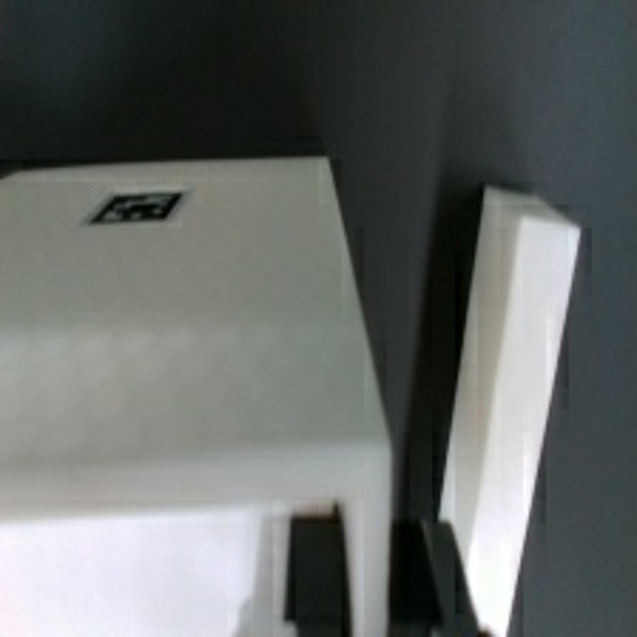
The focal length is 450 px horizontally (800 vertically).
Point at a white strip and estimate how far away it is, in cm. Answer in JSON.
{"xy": [524, 254], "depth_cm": 14.8}
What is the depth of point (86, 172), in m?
0.162
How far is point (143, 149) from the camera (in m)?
0.164
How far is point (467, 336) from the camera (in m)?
0.182
